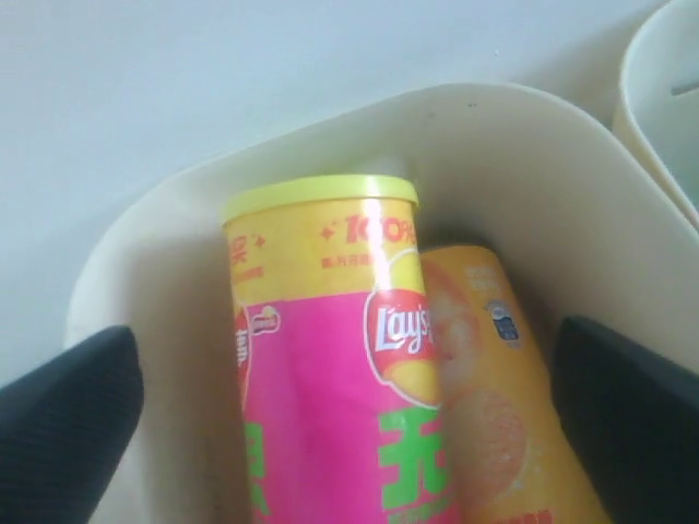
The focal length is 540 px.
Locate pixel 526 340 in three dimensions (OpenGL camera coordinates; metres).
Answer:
(0.073, -0.042, -0.221)

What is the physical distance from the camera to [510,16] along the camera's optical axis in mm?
185

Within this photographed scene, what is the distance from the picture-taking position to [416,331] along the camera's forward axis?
168 millimetres

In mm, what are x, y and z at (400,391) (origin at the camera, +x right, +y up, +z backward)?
(16, -45, -159)

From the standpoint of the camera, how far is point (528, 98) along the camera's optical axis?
178 mm

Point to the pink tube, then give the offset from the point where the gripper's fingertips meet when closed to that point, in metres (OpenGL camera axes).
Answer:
(318, 438), offset (-0.010, -0.024, -0.031)

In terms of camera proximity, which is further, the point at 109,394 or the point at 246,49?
the point at 246,49

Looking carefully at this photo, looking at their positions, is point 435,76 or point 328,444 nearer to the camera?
point 328,444

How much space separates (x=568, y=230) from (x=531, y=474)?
0.085 meters

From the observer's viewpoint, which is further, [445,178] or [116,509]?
[445,178]

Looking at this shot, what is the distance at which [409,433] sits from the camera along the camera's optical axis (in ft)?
0.511

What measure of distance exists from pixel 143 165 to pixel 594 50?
0.562 feet

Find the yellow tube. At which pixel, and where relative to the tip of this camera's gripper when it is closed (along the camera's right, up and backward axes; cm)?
[492, 415], offset (5.1, -3.3, -7.8)

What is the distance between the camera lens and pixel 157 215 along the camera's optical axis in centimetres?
19.1

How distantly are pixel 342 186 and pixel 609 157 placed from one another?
3.19 inches

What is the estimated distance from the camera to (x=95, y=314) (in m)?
0.175

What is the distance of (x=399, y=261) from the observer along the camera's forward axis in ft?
0.560

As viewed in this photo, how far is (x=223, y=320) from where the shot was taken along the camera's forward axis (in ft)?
0.745
